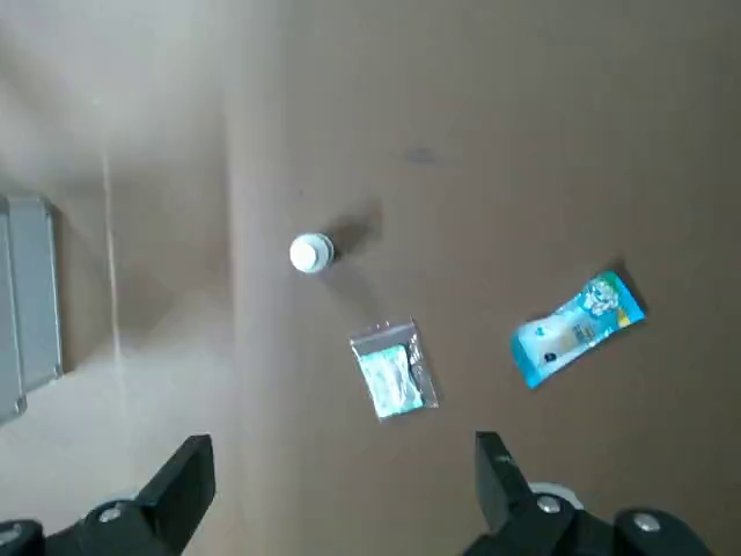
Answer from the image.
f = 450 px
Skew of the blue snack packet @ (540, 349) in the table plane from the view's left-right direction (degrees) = 36
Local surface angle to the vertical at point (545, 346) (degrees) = 87
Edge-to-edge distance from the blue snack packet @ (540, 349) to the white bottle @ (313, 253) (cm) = 26
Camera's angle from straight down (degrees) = 7
